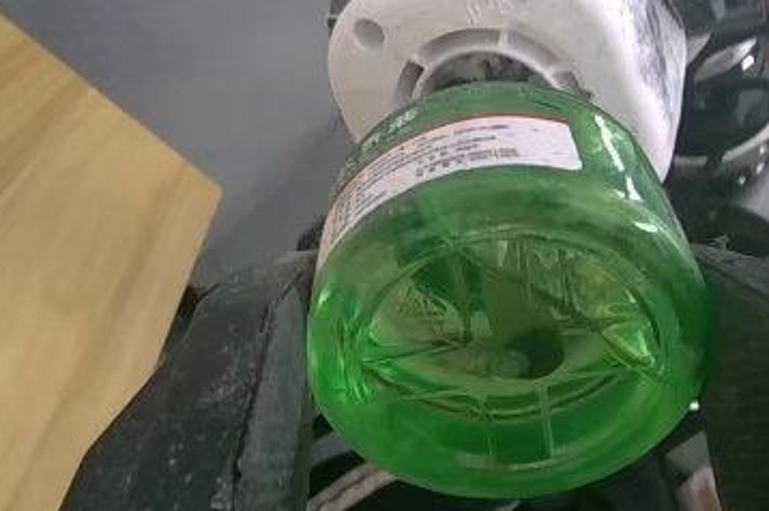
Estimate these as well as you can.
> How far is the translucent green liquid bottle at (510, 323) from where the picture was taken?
3.6 in
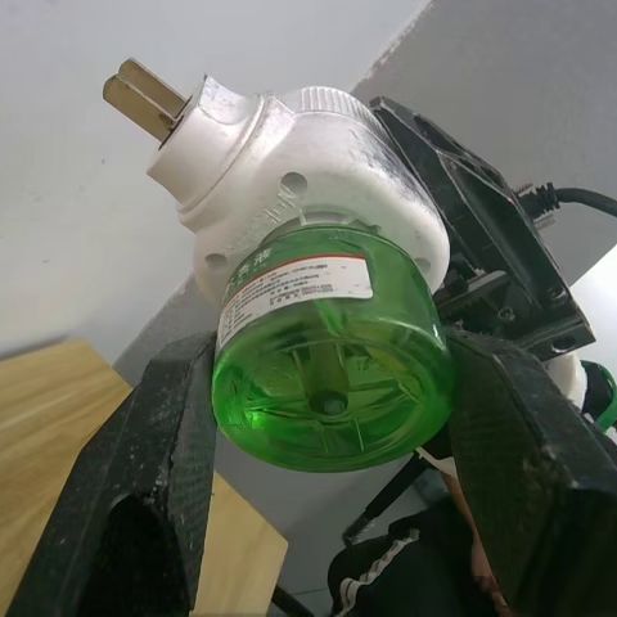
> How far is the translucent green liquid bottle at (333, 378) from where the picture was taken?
3.5 in
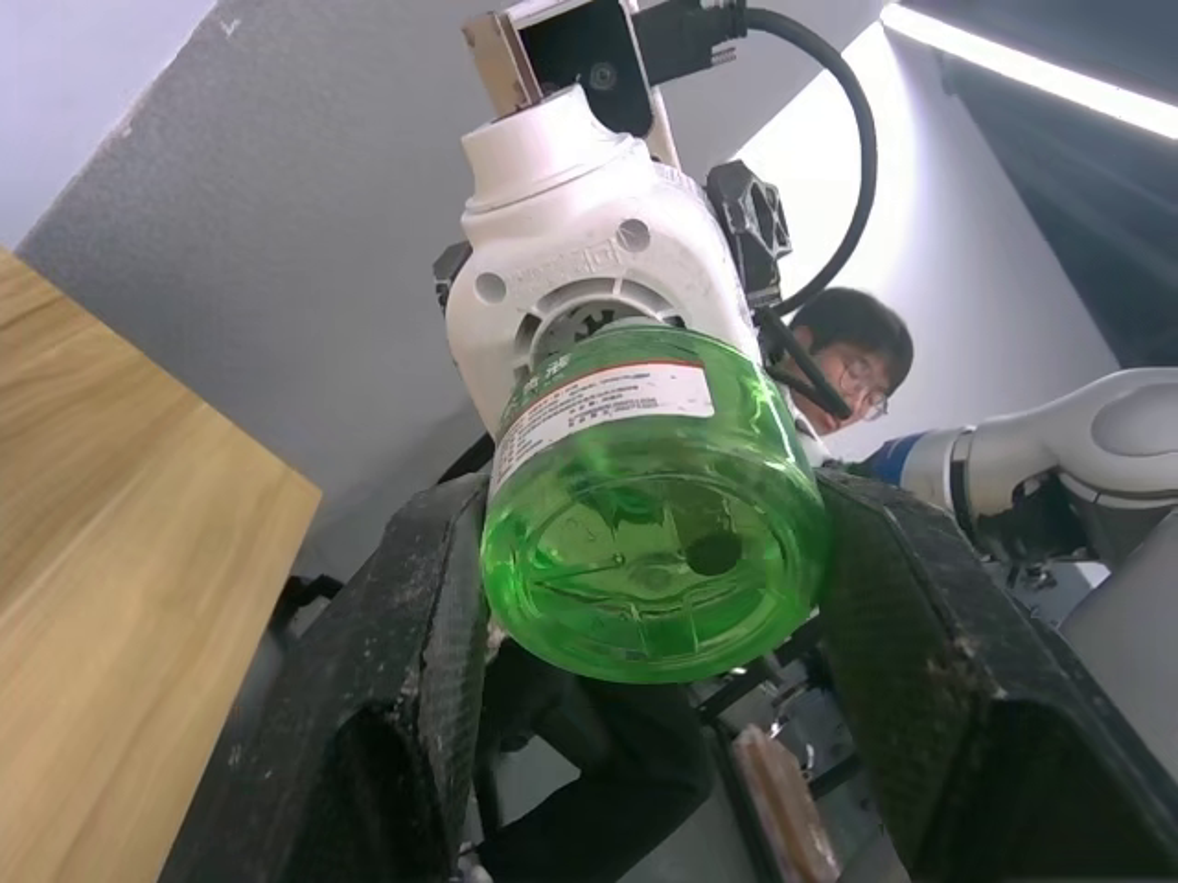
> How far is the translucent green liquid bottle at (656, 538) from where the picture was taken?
3.6 in
